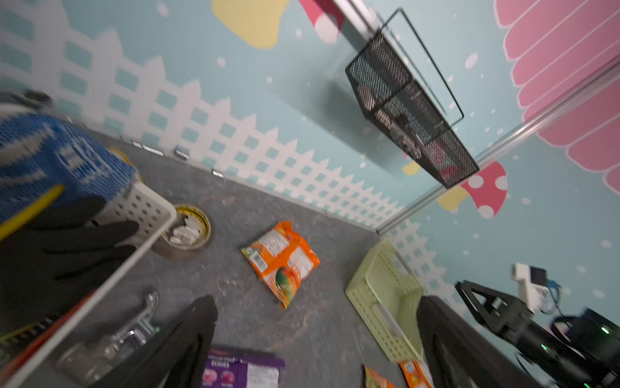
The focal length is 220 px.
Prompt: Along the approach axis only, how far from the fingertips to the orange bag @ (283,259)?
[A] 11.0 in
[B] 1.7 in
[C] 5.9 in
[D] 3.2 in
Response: A

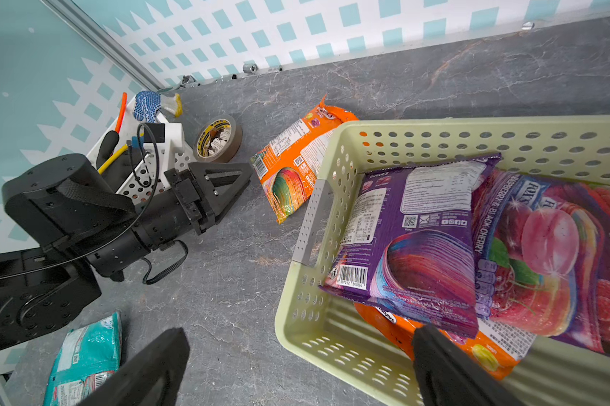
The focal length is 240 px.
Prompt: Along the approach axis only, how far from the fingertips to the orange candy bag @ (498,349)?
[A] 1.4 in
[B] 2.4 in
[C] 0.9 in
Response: B

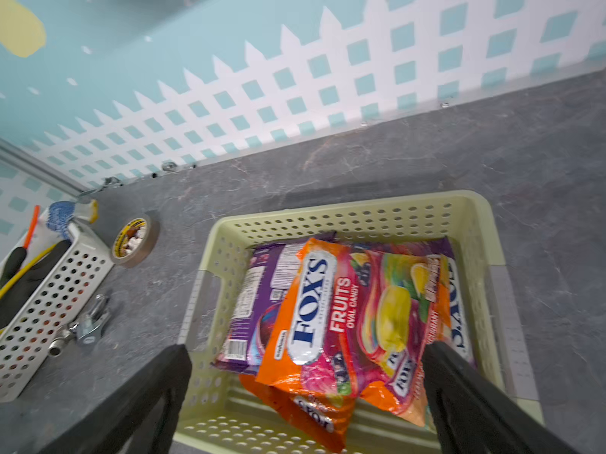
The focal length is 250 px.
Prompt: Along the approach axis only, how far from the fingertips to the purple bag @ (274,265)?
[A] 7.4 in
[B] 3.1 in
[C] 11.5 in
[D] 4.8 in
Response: A

